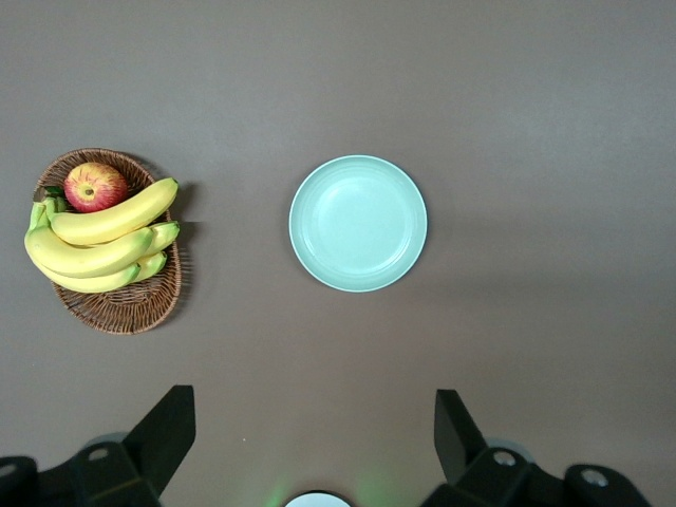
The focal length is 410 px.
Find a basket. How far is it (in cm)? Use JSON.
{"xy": [117, 306], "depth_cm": 64.2}
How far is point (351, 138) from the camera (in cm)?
59.2
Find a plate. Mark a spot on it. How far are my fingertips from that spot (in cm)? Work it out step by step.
Where the fingertips would meet: pixel (315, 412), depth ≈ 16.4 cm
Plate: pixel (359, 222), depth ≈ 60.9 cm
Ahead = object depth − fingertip depth = 60.9 − 16.4 = 44.5 cm
Right of the fingertips ≈ 3.8 cm
Down from the fingertips ≈ -11.5 cm
Straight-line distance = √(ahead² + right² + down²) = √(44.5² + 3.8² + (-11.5)²) = 46.1 cm
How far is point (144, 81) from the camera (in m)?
0.582
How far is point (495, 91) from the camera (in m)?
0.573
